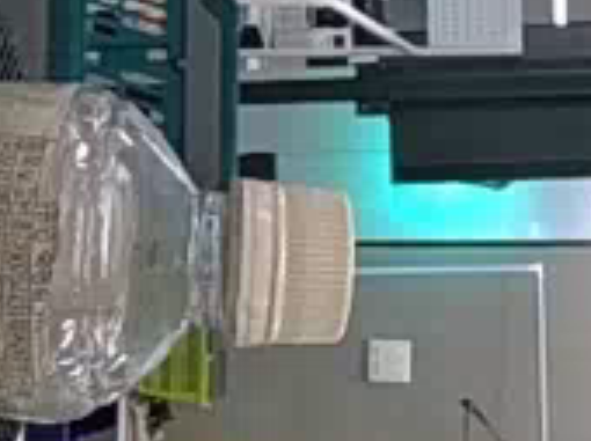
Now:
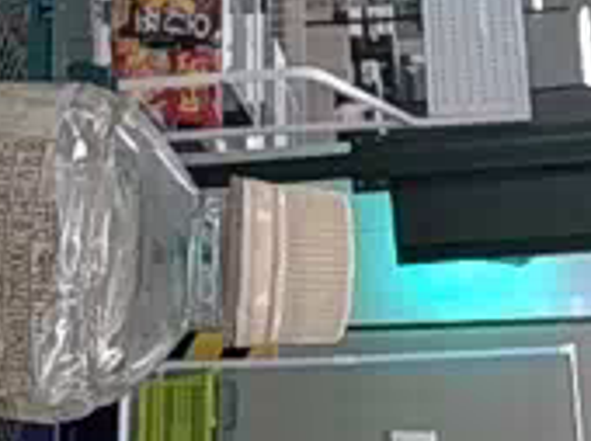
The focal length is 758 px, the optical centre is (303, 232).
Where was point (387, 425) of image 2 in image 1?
[366, 334]
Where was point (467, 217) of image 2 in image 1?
[459, 142]
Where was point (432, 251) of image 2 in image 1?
[425, 173]
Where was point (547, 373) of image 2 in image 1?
[516, 289]
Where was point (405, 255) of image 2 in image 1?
[398, 175]
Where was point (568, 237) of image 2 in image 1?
[548, 164]
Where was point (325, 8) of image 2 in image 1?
out of view
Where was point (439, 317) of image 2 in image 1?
[418, 236]
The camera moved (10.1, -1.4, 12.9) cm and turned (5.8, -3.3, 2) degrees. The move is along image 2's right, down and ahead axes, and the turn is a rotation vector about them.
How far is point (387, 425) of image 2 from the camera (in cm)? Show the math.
In image 1: (366, 334)
Lens distortion: small
With the camera's turn undone = (366, 334) rotated by (-5.8, 3.3, -2) degrees = (417, 411)
Shift in x = 417 - 387 = 30 px
Pixels from centre = 417 - 303 = 114 px
Depth = (focal length × move right - pixels from centre × move ahead) / shift = (758 × 10.1 - 114 × 12.9) / 30 = (7655.8 - 1470.6) / 30 = 6185.2 / 30 = 206.2 cm
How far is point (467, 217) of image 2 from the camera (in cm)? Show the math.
In image 1: (459, 142)
Lens distortion: small
With the camera's turn undone = (459, 142) rotated by (-5.8, 3.3, -2) degrees = (502, 212)
Shift in x = 502 - 467 = 35 px
Pixels from centre = 502 - 303 = 199 px
Depth = (focal length × move right - pixels from centre × move ahead) / shift = (758 × 10.1 - 199 × 12.9) / 35 = (7655.8 - 2567.1) / 35 = 5088.7 / 35 = 145.4 cm
